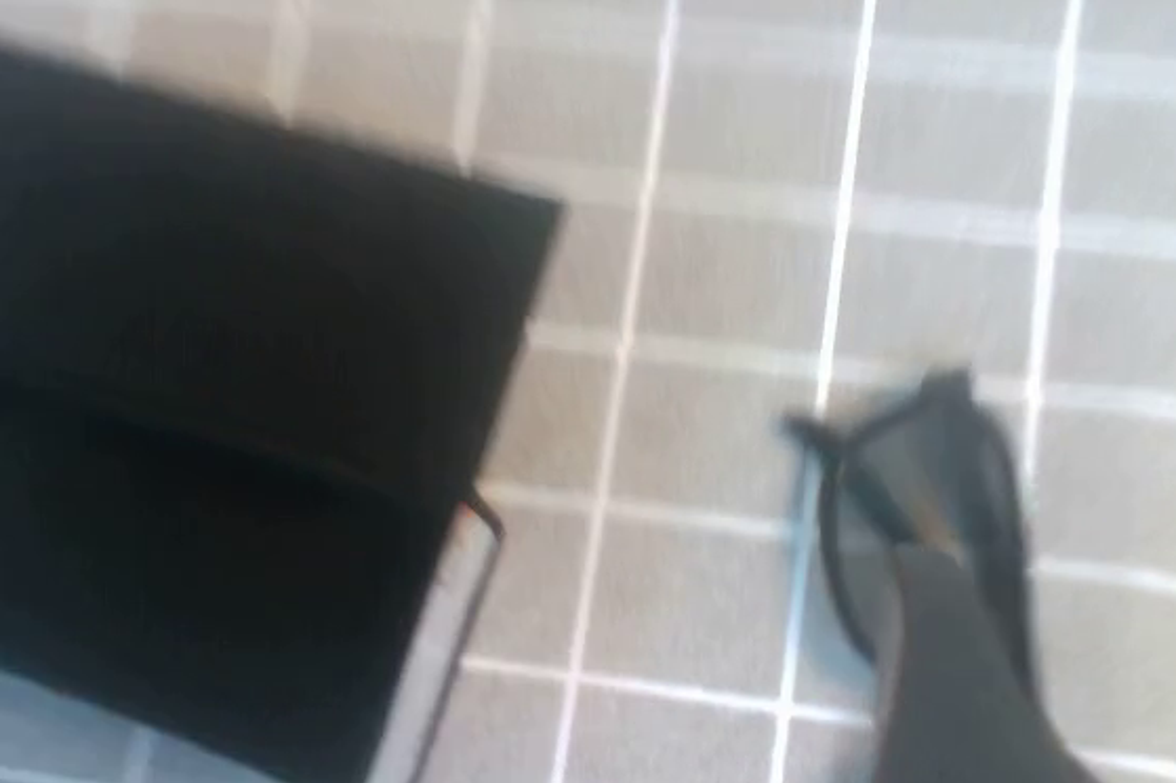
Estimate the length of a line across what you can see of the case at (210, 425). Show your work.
Real span ~ 13.9 cm
Opposite edges: (128, 716), (295, 129)
Apparent span = sqrt((295 - 128)**2 + (716 - 129)**2) = 610 px
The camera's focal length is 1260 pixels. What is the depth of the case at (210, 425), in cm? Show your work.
Distance from the camera = focal length * real span / apparent span = 1260 * 13.9 / 610 = 28.7 cm
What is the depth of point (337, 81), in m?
0.346
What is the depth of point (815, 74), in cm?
33.7
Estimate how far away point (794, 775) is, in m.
0.292
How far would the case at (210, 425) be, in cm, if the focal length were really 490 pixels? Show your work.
Distance from the camera = focal length * real span / apparent span = 490 * 13.9 / 610 = 11.2 cm
